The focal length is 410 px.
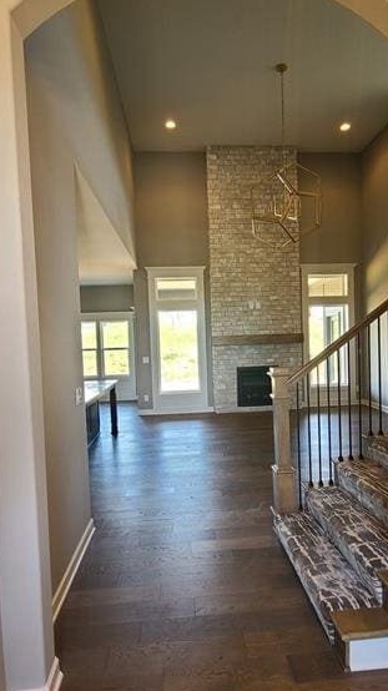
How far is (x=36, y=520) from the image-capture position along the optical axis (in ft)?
5.20

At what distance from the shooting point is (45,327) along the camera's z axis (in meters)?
2.25

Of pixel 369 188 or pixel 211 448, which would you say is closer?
pixel 211 448

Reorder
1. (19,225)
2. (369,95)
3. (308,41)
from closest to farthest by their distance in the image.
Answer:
(19,225)
(308,41)
(369,95)

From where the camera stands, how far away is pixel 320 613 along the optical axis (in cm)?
196

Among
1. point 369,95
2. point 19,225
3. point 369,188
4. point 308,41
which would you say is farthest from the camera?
point 369,188

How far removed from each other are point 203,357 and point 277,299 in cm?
179

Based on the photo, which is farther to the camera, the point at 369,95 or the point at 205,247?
the point at 205,247

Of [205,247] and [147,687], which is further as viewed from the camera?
[205,247]

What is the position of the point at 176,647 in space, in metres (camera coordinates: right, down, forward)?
(-0.08, 1.40, 1.88)

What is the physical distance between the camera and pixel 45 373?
7.26 feet

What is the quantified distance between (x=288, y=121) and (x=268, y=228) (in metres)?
1.77

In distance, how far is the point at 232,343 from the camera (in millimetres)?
7803

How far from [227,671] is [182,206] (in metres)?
7.52

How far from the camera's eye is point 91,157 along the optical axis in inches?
144

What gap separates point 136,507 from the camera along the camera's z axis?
356cm

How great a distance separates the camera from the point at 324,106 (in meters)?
6.60

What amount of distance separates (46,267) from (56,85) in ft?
3.85

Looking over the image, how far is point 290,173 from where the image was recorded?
306 inches

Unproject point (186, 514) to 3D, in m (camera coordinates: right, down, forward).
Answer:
(-0.06, 1.37, 3.33)

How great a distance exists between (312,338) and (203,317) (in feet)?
7.31

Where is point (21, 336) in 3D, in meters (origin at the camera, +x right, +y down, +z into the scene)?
(-0.63, -0.03, 1.55)

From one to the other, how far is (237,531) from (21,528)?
1842 mm
